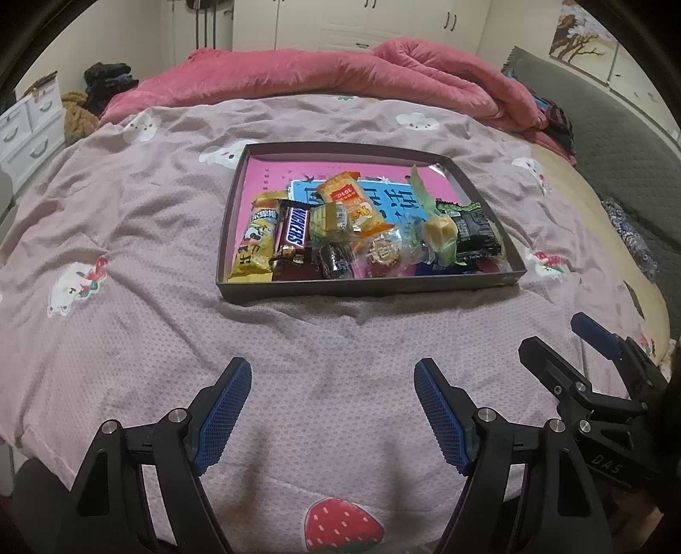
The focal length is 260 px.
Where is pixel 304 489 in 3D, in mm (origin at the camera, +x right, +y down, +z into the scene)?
(-20, 128, 134)

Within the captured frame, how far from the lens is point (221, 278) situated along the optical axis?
0.602 feet

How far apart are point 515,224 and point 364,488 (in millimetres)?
375

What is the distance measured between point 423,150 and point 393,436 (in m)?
0.403

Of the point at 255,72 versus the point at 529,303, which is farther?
the point at 255,72

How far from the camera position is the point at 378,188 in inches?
12.12

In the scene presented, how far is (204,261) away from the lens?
0.716ft

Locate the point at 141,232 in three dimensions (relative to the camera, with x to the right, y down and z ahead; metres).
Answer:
(-0.214, -0.066, 0.228)

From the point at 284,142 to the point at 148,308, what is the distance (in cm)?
25.9

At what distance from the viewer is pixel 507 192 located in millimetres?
332

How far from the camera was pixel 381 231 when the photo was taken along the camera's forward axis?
0.226 meters

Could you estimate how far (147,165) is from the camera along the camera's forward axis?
27.7 centimetres

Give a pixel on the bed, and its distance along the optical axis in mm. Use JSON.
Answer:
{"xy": [128, 256], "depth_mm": 208}

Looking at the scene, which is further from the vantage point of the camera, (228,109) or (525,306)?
(228,109)

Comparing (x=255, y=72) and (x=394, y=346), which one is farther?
(x=255, y=72)

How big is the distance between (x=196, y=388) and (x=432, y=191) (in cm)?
34.7

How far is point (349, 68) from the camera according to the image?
52.4cm

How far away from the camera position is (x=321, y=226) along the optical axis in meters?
0.212
